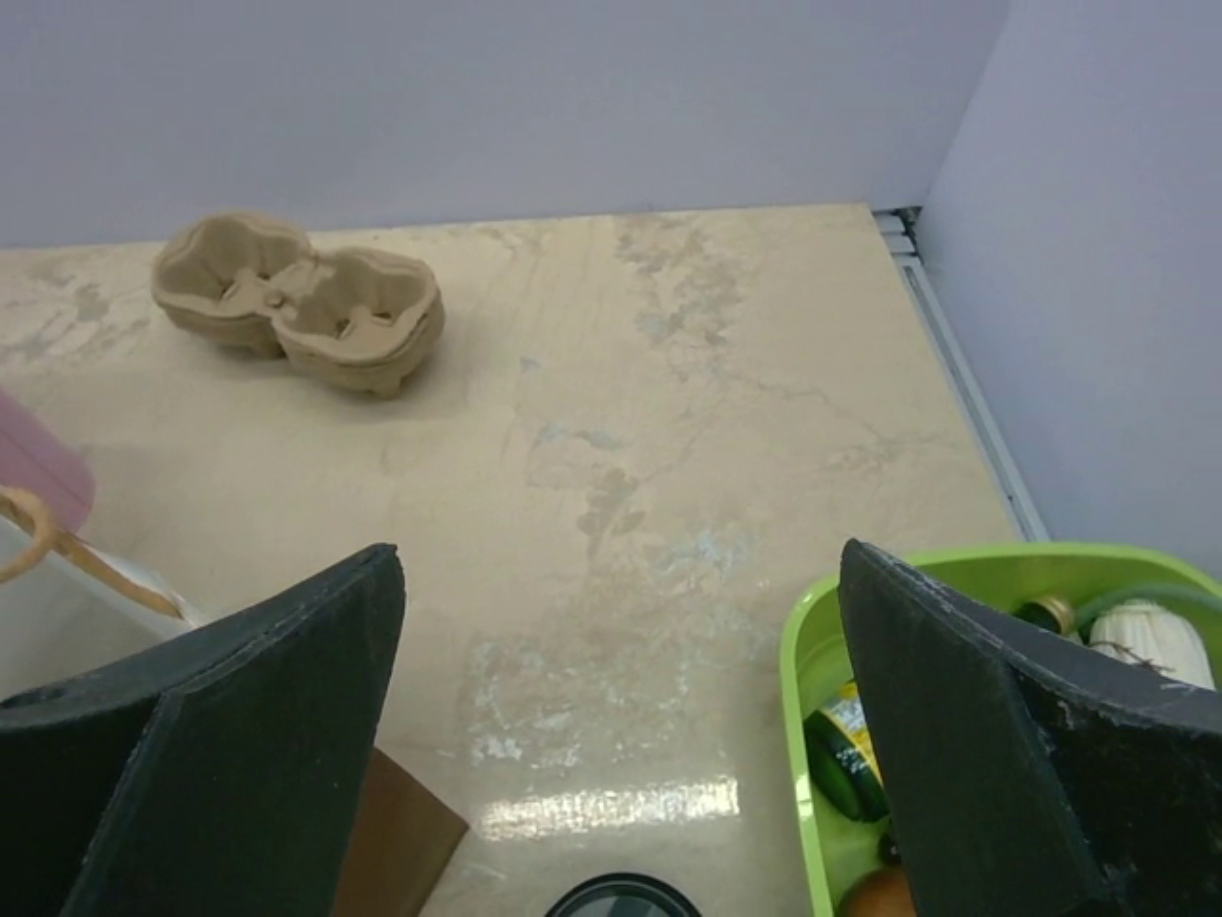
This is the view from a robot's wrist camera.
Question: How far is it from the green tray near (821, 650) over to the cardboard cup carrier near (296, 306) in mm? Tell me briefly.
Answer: 436 millimeters or so.

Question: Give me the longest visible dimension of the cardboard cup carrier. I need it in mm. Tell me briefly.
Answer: It measures roughly 219 millimeters.

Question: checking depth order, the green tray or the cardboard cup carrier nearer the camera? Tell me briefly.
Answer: That's the green tray.

